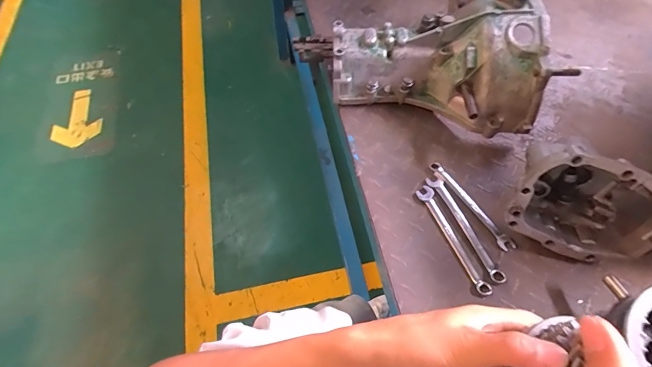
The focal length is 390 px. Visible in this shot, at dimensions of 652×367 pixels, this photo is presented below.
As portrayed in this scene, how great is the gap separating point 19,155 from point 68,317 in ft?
2.264

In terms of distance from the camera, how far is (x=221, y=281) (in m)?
1.169

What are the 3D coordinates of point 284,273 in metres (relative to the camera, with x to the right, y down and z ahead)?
(-0.129, 0.276, 1.200)

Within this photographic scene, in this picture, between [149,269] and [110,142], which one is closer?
[149,269]

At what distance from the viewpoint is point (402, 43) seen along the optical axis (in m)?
0.584

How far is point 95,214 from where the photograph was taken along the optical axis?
1372 mm

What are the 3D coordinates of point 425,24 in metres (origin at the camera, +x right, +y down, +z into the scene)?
(0.153, -0.243, 0.597)

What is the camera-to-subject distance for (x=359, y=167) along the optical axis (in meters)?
0.573

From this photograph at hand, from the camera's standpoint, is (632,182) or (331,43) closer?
(632,182)

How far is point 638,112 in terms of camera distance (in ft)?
2.067

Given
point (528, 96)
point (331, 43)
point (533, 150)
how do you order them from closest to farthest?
point (533, 150), point (528, 96), point (331, 43)

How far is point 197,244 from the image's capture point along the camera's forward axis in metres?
1.231

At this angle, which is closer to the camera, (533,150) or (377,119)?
(533,150)

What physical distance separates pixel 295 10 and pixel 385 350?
4.950 ft

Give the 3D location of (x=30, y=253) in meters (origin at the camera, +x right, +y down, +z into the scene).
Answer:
(-0.993, 0.236, 1.308)

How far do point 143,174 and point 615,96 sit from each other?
1385 mm

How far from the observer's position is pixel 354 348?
0.285 meters

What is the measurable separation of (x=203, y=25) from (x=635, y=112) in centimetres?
187.4

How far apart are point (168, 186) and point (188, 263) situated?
0.336 m

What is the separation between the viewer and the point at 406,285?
477mm

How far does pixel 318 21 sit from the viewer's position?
0.772m

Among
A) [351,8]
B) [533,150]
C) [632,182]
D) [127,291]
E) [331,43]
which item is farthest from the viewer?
[127,291]

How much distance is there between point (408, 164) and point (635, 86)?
1.438 ft
